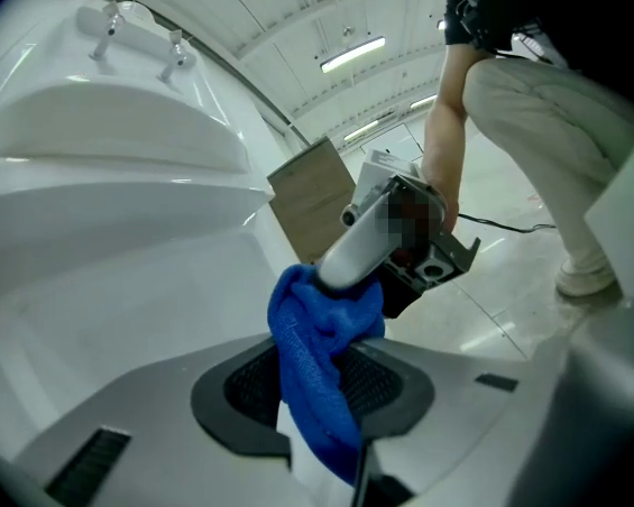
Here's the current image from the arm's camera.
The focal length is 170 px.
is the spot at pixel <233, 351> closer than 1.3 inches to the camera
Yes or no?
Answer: No
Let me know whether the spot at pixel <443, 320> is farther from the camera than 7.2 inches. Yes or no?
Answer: Yes
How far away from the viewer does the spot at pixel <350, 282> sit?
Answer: Around 3.9 inches
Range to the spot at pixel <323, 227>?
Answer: Around 34.7 inches
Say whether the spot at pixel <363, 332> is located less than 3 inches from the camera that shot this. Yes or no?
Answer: No
